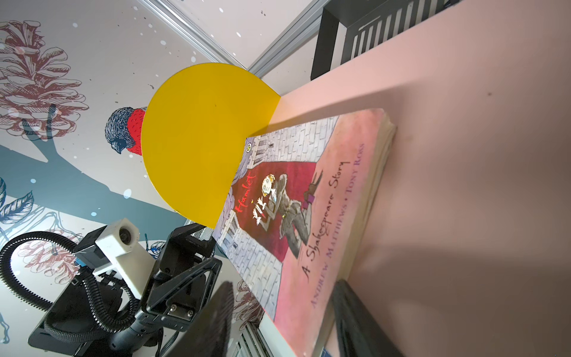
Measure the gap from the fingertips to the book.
5.0 cm, roughly.
